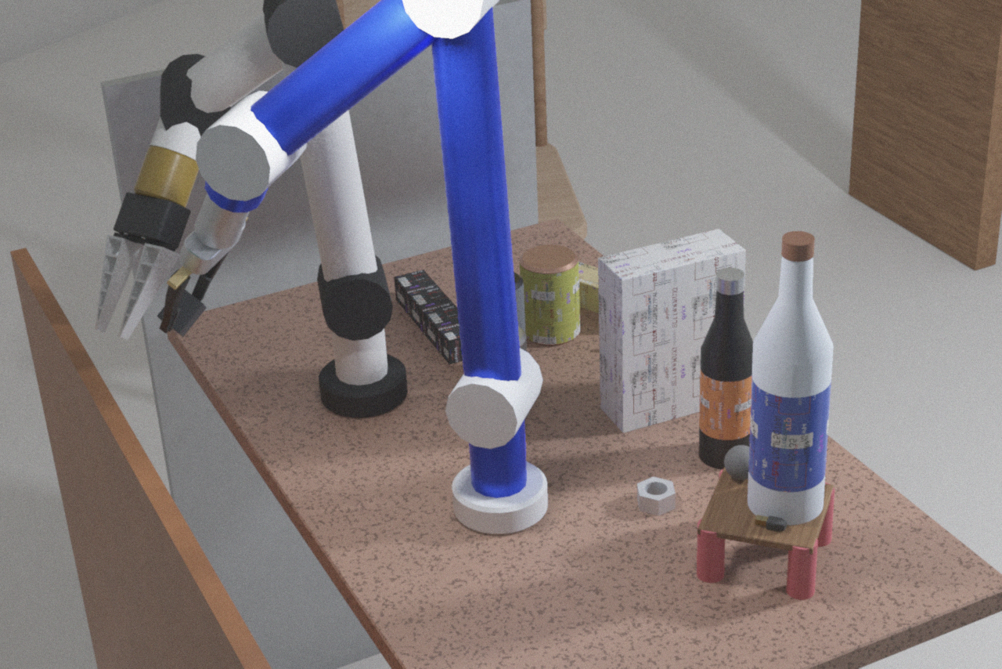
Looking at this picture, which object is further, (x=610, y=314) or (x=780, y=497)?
(x=610, y=314)

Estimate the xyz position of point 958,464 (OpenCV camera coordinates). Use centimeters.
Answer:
(85.4, 24.3, 318.6)

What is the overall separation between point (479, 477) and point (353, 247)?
31.4 cm

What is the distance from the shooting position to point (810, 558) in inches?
65.99

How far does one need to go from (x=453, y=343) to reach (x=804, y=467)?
1.901 ft

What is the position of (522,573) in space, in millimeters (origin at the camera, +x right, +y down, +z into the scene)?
(22, 246, 1756)

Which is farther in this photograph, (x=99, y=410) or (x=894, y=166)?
(x=894, y=166)

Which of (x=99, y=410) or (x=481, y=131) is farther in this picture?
(x=99, y=410)

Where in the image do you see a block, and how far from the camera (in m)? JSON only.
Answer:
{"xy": [186, 312], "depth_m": 1.853}

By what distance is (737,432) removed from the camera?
1877mm

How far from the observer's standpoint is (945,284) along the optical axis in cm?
378.7

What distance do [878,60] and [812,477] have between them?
2.464 meters

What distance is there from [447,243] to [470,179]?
2.861 ft

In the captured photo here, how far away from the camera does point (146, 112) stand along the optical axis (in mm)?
2202

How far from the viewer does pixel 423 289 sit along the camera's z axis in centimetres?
222.1

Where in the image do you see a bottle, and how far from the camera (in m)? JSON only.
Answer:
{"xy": [726, 374], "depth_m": 1.839}

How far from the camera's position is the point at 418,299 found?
2.198 m

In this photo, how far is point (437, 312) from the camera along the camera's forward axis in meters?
2.167

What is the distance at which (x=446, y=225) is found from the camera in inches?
97.93
